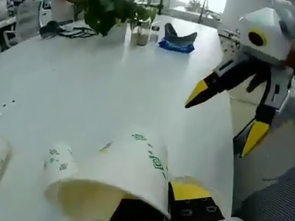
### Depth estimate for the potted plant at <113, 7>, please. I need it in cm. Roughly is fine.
59cm

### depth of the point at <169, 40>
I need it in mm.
749mm

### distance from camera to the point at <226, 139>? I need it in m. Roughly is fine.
0.35m

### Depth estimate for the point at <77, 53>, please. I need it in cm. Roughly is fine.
63cm

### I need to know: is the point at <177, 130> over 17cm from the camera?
yes

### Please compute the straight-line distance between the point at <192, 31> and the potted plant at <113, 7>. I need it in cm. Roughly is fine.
84cm

